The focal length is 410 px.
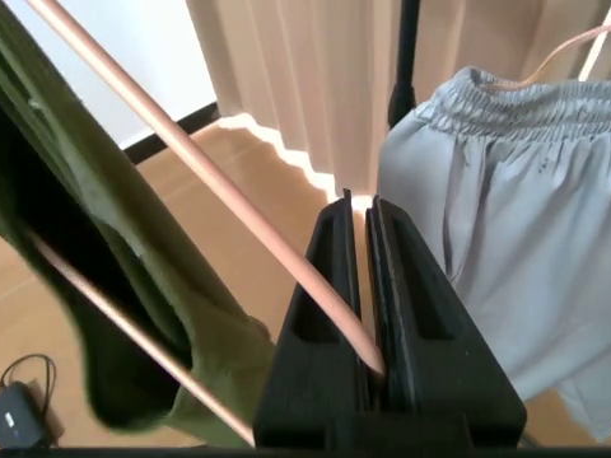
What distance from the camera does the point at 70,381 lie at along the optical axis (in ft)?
3.93

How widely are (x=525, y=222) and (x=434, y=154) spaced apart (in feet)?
0.35

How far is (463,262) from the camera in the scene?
1.165 ft

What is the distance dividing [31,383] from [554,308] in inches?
53.56

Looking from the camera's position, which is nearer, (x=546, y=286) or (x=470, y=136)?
(x=470, y=136)

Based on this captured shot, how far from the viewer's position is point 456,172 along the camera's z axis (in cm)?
29.7

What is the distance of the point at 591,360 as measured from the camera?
1.657 ft

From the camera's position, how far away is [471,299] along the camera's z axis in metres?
0.44

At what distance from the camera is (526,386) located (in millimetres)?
569

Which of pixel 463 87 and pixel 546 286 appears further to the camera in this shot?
pixel 546 286

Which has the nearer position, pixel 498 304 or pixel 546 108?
pixel 546 108

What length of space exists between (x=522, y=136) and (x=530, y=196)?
0.170ft

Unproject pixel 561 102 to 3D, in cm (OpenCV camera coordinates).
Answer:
(16.6, -8.2, 25.5)

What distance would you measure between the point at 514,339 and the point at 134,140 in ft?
5.40

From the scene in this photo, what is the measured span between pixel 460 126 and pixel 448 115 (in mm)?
13

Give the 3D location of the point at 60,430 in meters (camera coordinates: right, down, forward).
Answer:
(-0.643, 0.532, 1.119)

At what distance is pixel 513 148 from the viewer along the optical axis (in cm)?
27.9

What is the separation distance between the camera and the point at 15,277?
57.70 inches

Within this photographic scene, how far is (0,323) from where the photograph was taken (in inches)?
53.47

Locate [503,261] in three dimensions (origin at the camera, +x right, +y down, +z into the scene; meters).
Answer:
(0.189, 0.031, 0.381)

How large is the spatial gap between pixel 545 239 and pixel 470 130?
0.15 metres
